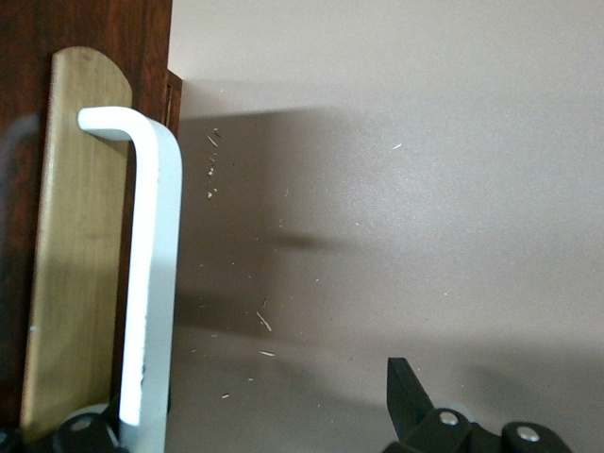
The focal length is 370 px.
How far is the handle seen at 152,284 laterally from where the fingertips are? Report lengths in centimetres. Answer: 3.4 centimetres to the left
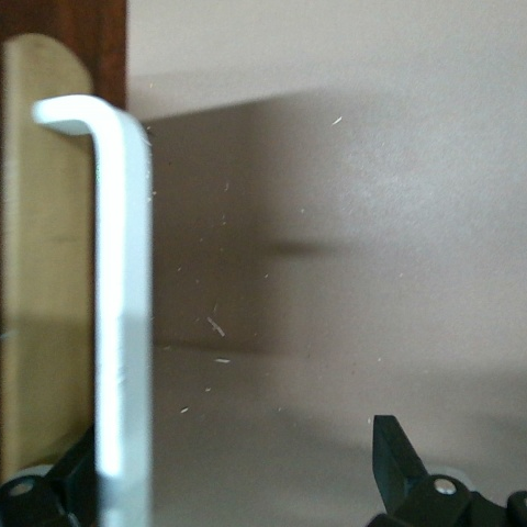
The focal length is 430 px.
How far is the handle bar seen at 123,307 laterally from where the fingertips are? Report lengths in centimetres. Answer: 3.0 centimetres to the left
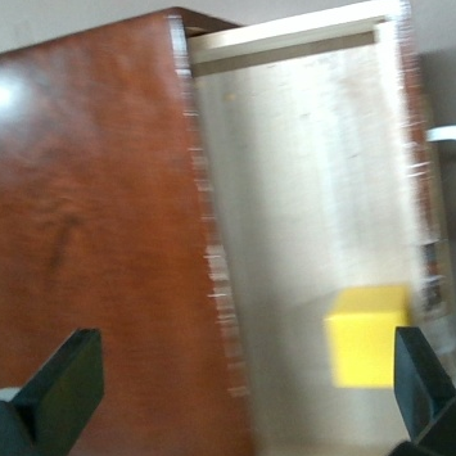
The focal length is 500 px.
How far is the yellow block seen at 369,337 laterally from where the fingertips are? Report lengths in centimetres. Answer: 6.5 centimetres to the right
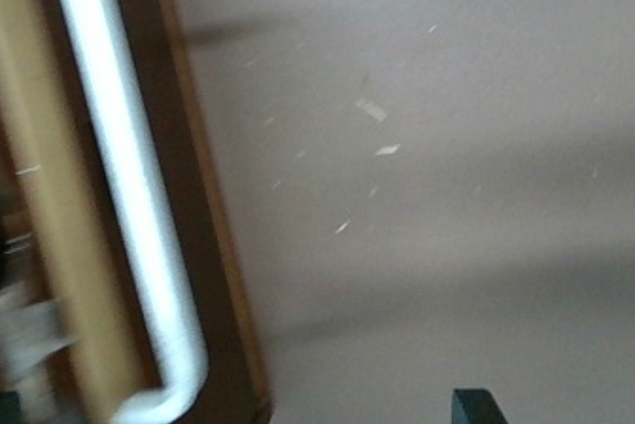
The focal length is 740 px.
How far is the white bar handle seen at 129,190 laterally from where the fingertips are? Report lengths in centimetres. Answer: 3.9 centimetres to the left
